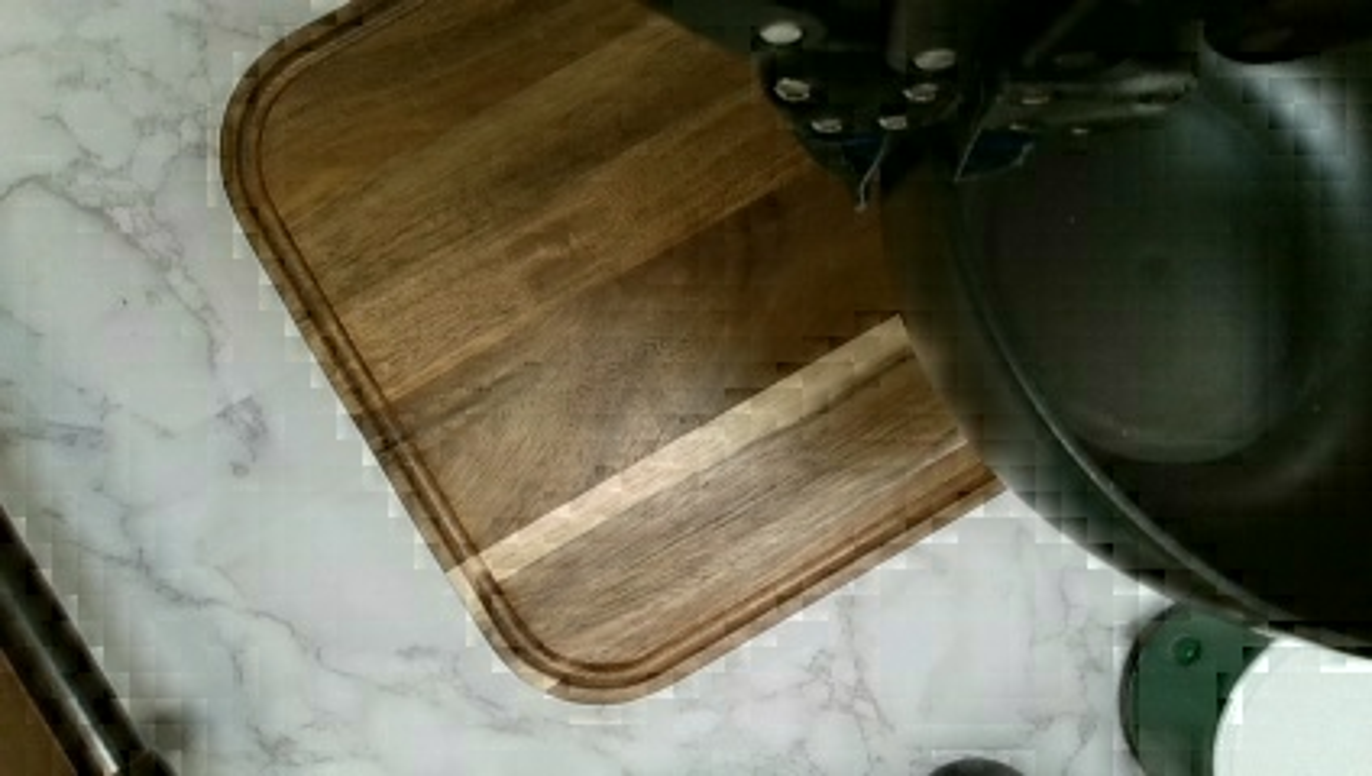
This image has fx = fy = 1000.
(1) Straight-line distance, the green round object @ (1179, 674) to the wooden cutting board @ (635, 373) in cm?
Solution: 25.6 cm.
